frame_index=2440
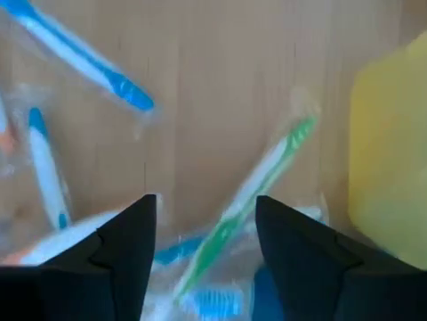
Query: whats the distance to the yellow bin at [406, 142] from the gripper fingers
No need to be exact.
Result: 11 cm
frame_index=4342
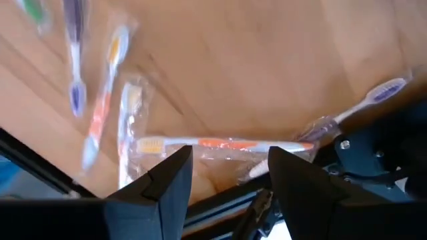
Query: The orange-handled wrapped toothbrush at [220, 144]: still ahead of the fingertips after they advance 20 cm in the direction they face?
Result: no
